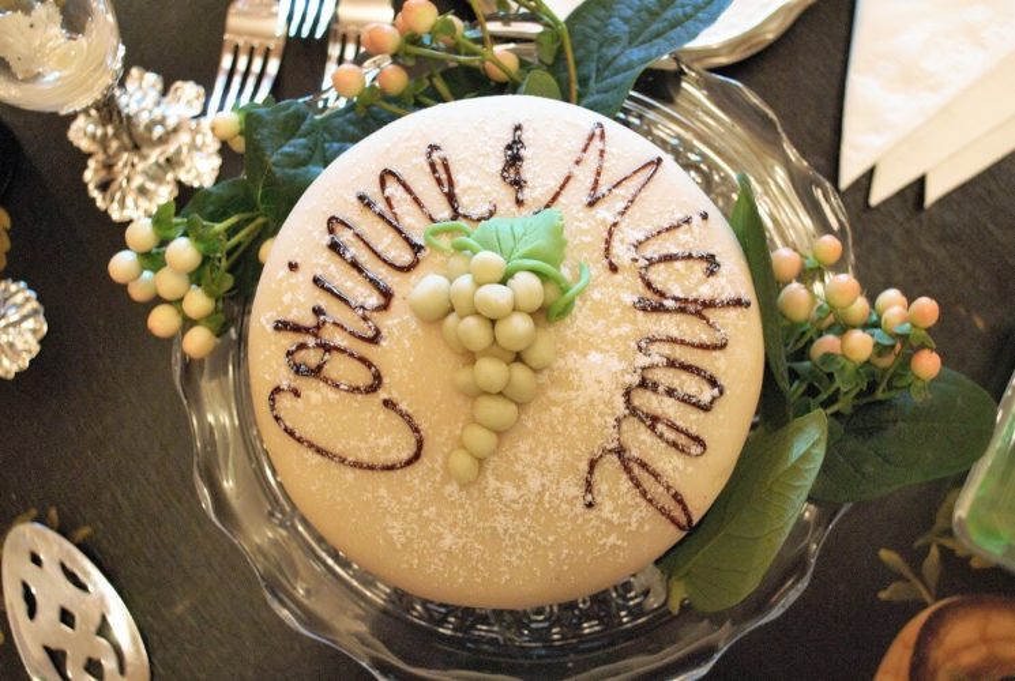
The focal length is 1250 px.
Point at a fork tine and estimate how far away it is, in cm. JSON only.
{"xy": [221, 76], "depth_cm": 67.0}
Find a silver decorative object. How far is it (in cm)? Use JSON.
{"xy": [146, 145], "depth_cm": 66.3}
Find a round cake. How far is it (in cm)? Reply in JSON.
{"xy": [583, 402], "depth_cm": 50.9}
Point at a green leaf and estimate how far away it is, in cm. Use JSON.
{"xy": [764, 303], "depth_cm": 53.5}
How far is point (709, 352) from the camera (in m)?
0.518
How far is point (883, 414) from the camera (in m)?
0.568
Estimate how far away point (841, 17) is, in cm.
66.0
